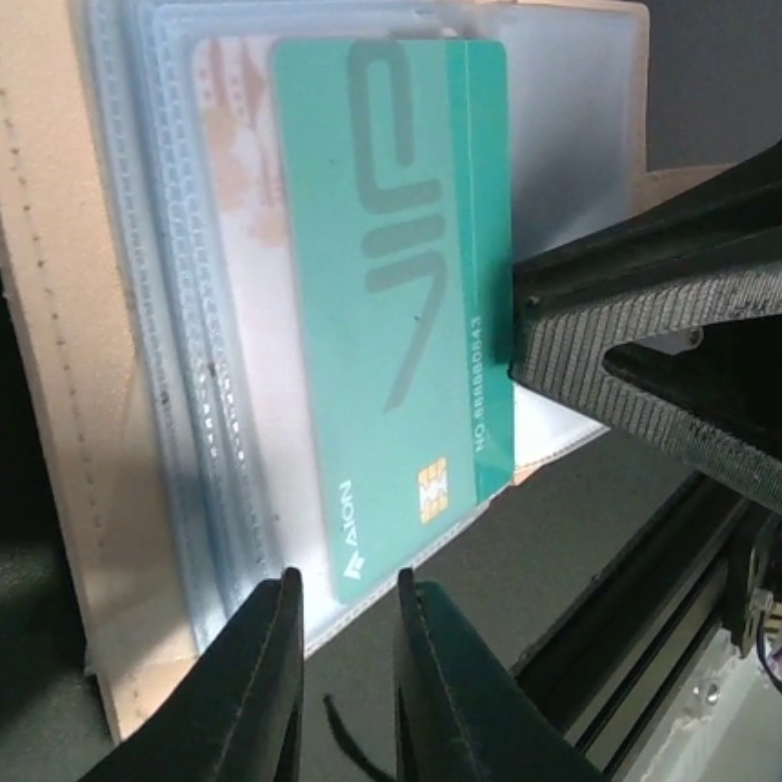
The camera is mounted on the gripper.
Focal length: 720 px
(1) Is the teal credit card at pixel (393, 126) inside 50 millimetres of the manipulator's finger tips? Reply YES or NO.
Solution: NO
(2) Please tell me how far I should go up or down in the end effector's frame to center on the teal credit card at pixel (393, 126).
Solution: 58 millimetres up
